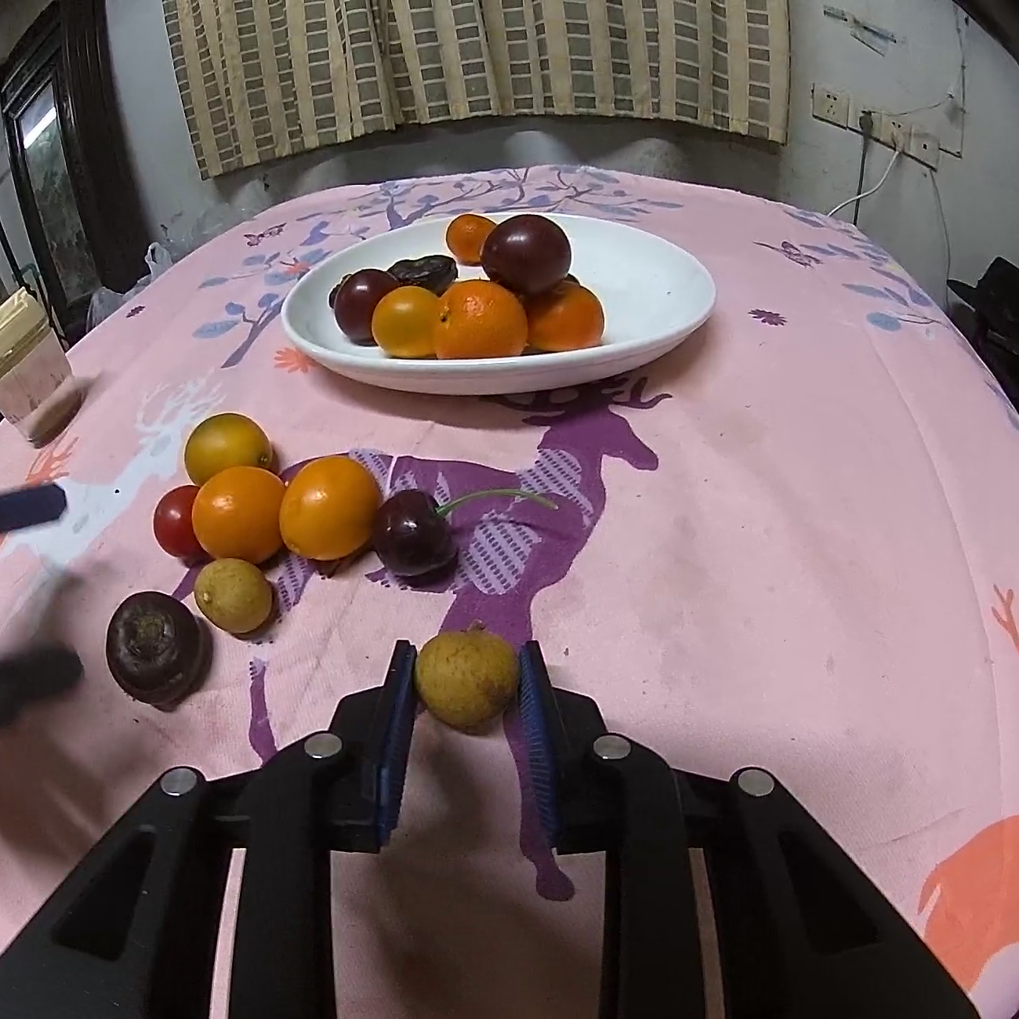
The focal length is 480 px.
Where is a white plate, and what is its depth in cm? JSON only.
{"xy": [654, 291], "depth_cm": 26.6}
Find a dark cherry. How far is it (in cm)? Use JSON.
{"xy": [528, 249], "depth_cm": 17.5}
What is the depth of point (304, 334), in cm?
23.7
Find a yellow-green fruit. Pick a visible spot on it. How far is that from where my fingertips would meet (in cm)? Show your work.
Where the fingertips would meet: pixel (472, 667), depth ~ 12.9 cm
Yellow-green fruit: pixel (463, 673), depth ~ 11.3 cm
Ahead = object depth - fingertip depth = 11.3 - 12.9 = -1.6 cm
Right of the fingertips ~ -0.2 cm
Down from the fingertips ~ -0.3 cm
Straight-line distance = sqrt(ahead**2 + right**2 + down**2) = sqrt((-1.6)**2 + (-0.2)**2 + (-0.3)**2) = 1.6 cm
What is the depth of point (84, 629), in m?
0.162
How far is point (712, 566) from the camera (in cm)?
14.7
